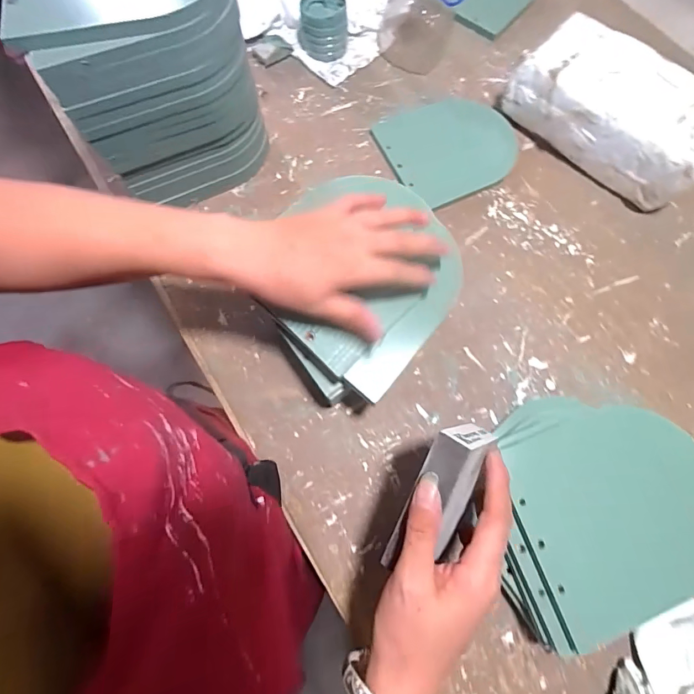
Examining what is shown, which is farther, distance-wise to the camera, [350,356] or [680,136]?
[680,136]

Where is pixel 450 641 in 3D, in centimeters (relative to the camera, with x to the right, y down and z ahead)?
(6.3, 17.3, 26.6)

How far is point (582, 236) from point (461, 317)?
197 mm

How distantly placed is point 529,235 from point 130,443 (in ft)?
1.55

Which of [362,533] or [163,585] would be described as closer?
[163,585]

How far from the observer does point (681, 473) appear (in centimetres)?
33.1

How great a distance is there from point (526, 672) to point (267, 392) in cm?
34.6

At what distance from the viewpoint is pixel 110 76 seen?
0.32m

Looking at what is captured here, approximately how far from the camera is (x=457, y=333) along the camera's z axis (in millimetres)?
460

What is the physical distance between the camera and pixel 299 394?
447mm

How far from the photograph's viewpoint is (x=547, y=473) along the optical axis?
1.165 ft

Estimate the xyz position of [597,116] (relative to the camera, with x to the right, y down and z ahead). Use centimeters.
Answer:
(28.9, -26.7, 42.4)

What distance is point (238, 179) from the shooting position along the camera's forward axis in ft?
1.65

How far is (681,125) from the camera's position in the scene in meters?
0.40

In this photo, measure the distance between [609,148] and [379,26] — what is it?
38.8cm

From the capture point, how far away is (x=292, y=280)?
0.937ft

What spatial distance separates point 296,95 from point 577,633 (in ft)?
2.17

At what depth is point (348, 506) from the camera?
0.42m

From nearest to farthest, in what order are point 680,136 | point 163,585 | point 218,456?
point 163,585 < point 218,456 < point 680,136

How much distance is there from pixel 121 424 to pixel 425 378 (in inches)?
12.07

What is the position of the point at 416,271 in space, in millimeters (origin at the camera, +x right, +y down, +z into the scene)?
(56, -61, 313)

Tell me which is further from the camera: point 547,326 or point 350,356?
point 547,326

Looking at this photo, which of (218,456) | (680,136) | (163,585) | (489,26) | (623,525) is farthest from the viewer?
(489,26)
